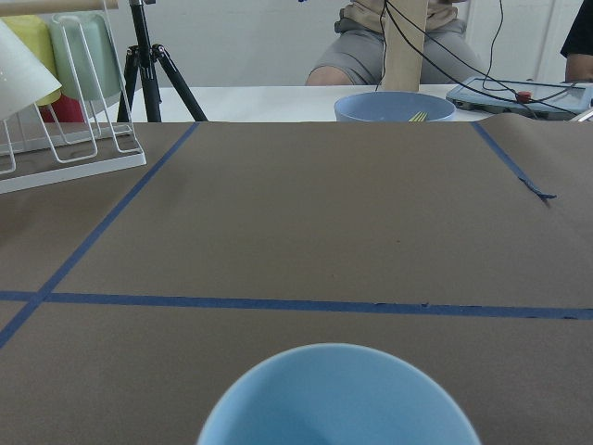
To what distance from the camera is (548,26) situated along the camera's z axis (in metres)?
2.220

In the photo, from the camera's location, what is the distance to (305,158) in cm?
51.7

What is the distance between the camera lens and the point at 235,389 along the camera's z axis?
14.6cm

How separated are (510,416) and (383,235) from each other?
17.5 centimetres

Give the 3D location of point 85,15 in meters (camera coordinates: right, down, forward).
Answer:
(-0.227, -0.226, 0.461)

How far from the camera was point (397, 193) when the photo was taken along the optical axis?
42.9cm

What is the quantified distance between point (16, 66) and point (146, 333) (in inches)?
12.29

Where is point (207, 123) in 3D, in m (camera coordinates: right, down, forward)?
(-0.134, -0.151, 0.642)

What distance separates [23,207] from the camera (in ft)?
1.393

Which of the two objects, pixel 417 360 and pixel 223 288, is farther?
pixel 223 288

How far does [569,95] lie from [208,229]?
978 millimetres

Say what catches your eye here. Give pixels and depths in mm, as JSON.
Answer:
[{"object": "cup", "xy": [338, 400], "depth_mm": 152}]

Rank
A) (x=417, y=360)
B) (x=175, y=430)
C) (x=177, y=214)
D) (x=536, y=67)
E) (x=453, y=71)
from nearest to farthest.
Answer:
(x=175, y=430) → (x=417, y=360) → (x=177, y=214) → (x=453, y=71) → (x=536, y=67)

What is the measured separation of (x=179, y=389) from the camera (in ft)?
0.772

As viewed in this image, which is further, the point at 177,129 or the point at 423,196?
the point at 177,129

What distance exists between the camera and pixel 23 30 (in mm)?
439

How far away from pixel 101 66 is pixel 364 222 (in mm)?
349

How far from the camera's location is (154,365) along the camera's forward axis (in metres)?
0.250
